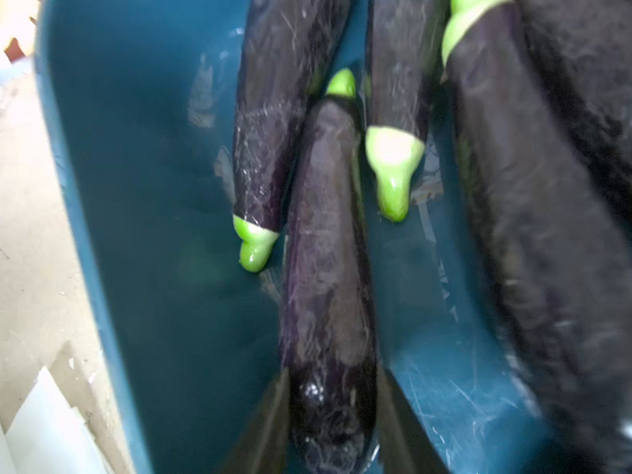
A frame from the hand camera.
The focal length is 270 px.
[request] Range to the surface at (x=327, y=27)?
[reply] 11.1 cm
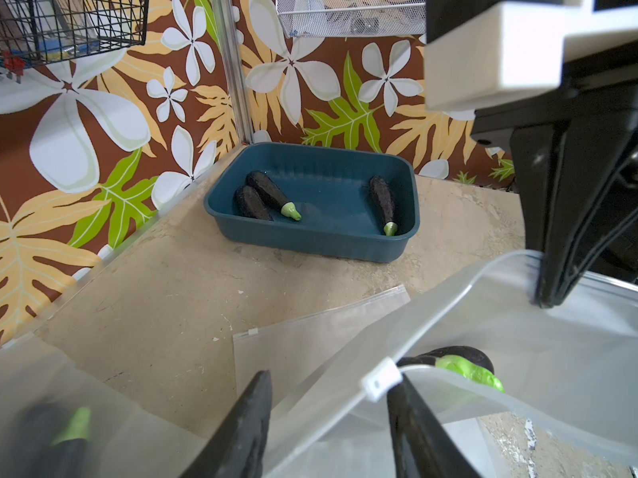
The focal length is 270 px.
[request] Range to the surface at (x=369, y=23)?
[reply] 46.2 cm
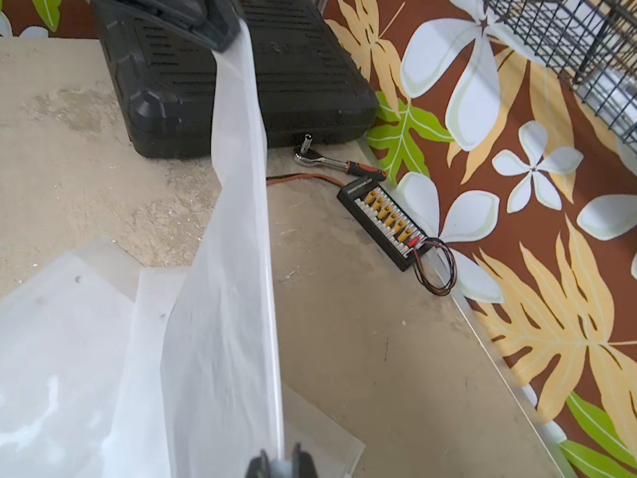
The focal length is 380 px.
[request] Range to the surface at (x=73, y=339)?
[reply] 32.5 cm
